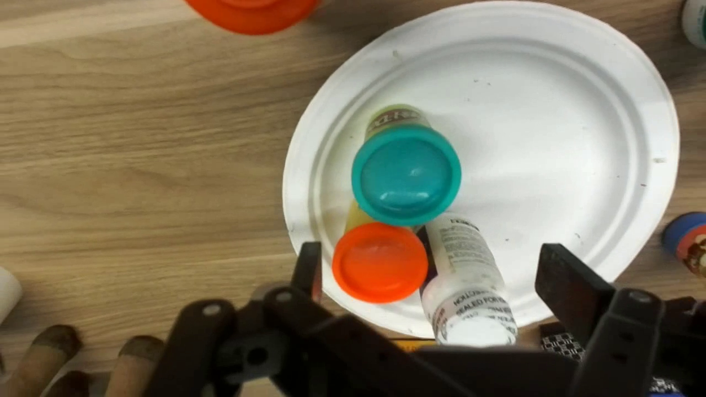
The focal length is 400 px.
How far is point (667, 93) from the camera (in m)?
0.197
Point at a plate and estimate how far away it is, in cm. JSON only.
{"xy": [562, 111], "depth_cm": 22.1}
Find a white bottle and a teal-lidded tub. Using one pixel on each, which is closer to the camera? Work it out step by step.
White bottle: pixel (465, 256), depth ≈ 22.0 cm
Teal-lidded tub: pixel (406, 174), depth ≈ 18.8 cm
Comparison: 18.8 < 22.0
Closer to the camera: teal-lidded tub
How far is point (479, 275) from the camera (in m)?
0.208
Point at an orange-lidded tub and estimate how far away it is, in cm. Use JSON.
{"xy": [381, 262], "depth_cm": 21.4}
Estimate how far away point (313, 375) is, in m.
0.097
